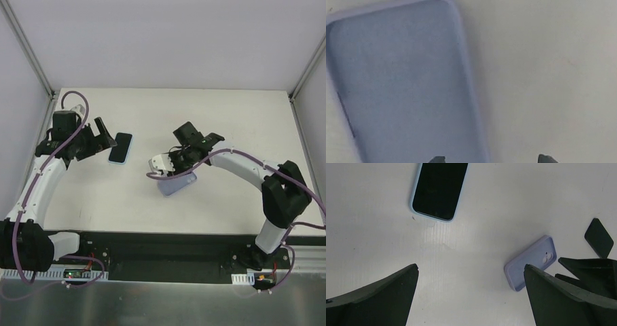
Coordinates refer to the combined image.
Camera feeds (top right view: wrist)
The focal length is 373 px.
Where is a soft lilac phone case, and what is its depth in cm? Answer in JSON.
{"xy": [408, 104], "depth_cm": 21.5}
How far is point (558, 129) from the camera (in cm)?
25.4
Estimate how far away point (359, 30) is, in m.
0.194
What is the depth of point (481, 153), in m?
0.241
